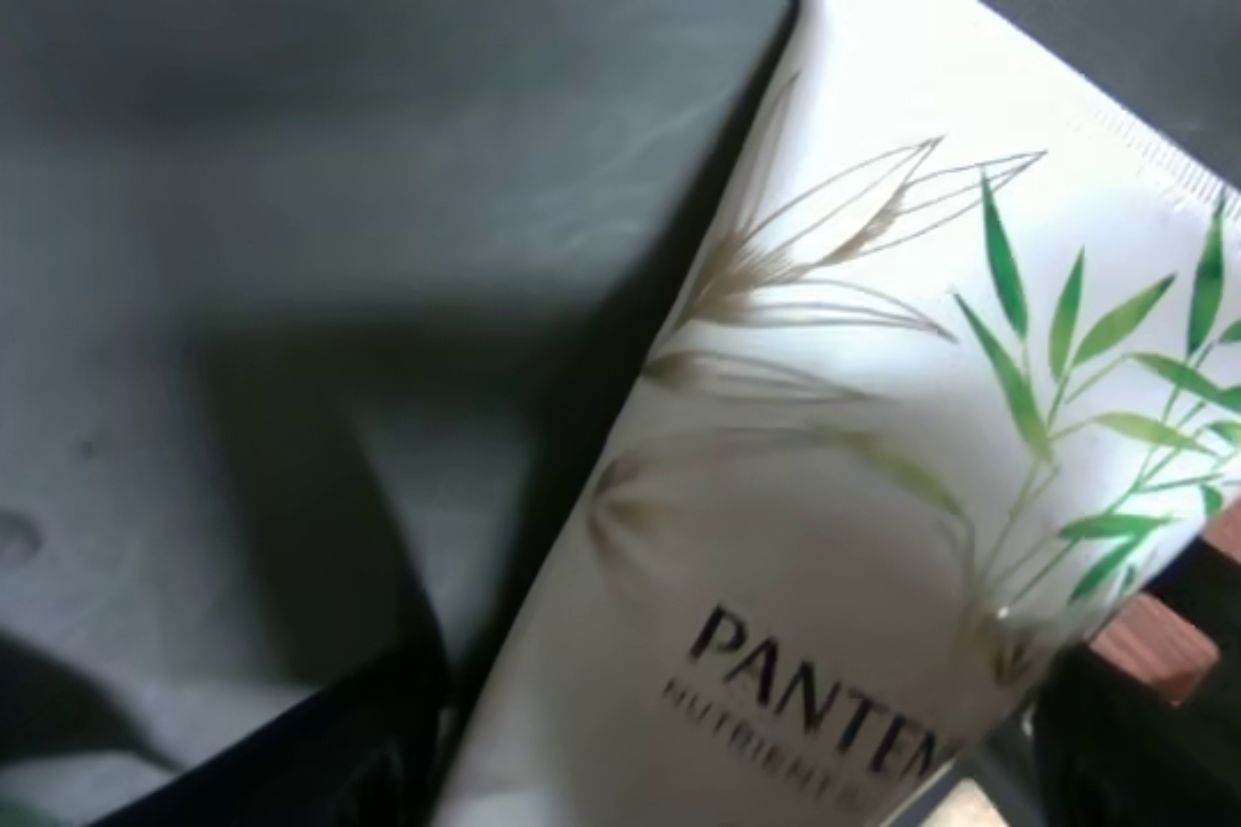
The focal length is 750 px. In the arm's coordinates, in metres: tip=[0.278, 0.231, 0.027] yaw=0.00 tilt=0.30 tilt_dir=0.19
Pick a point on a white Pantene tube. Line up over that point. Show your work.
White Pantene tube: pixel (904, 481)
Where the gripper would land: (713, 679)
Offset right in the picture ≈ 0.018 m
Offset up in the picture ≈ 0.031 m
Picture right, in the arm's axes = (cos(yaw), sin(yaw)) = (cos(0.00), sin(0.00)) = (1.000, 0.000)
Picture up, in the arm's axes = (-sin(yaw), cos(yaw)) = (0.000, 1.000)
Move = offset right * picture right + offset up * picture up = 0.018 * (1.000, 0.000) + 0.031 * (0.000, 1.000) = (0.018, 0.031) m
Target = tip + move = (0.278, 0.231) + (0.018, 0.031) = (0.296, 0.262) m
Length of the move = sqrt(0.018^2 + 0.031^2) = 0.036 m
Lined up already (within 0.02 m)? 0.036 >= 0.02, so no
